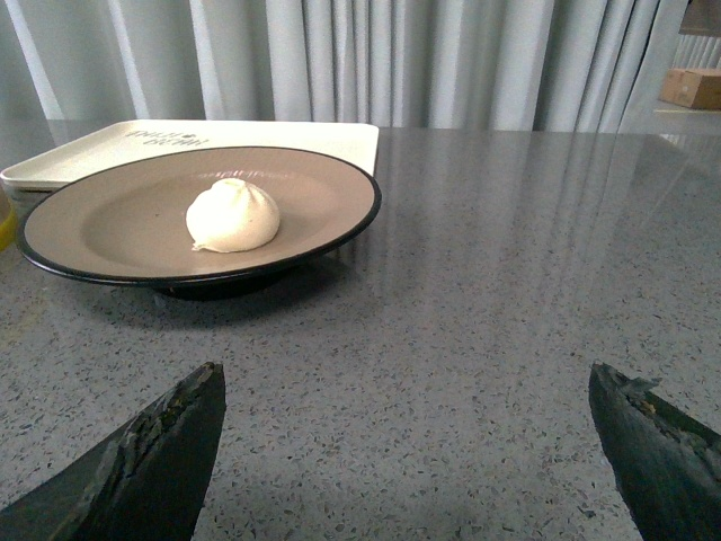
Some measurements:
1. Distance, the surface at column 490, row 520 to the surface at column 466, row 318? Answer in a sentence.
The surface at column 490, row 520 and the surface at column 466, row 318 sit about 12.4 cm from each other.
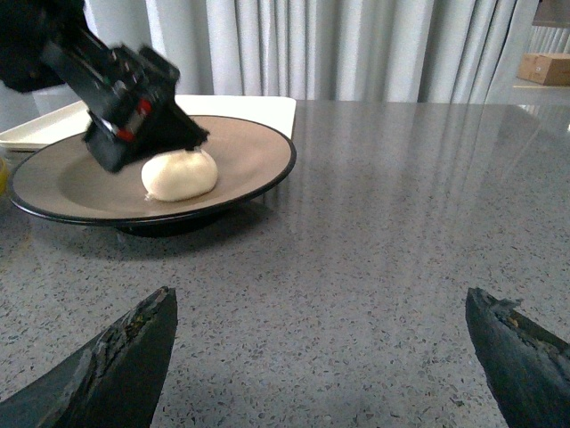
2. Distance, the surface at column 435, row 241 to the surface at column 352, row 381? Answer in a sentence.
The surface at column 435, row 241 and the surface at column 352, row 381 sit about 14.9 cm from each other.
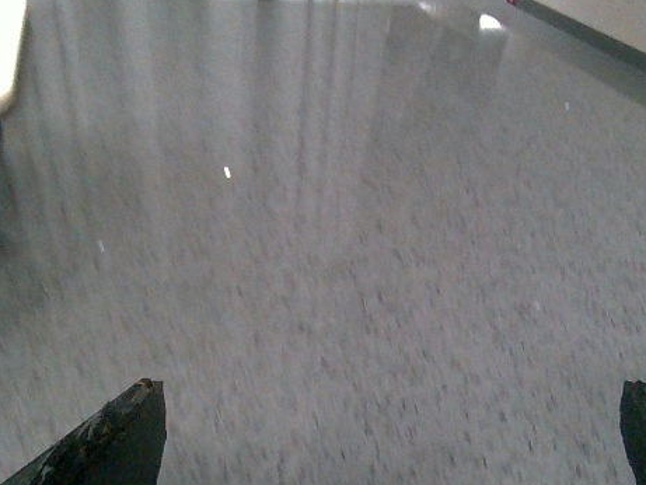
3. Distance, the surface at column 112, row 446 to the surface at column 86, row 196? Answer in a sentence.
The surface at column 112, row 446 and the surface at column 86, row 196 sit about 24.3 cm from each other.
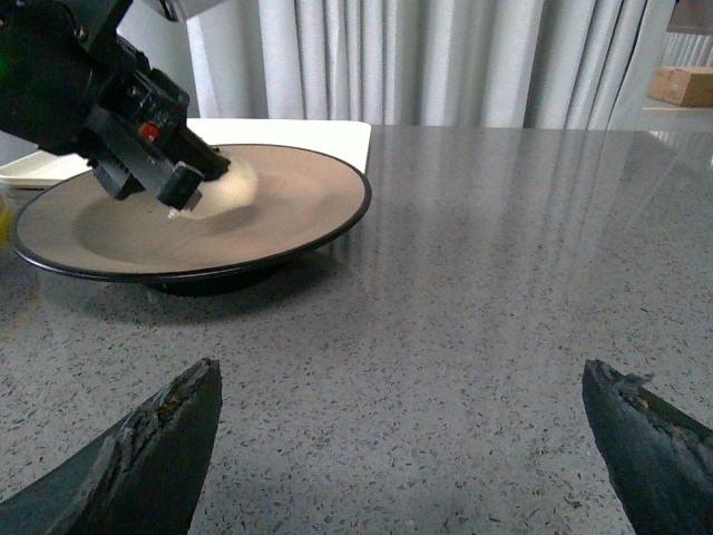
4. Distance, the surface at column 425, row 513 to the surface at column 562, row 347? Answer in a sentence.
The surface at column 425, row 513 and the surface at column 562, row 347 sit about 12.6 cm from each other.
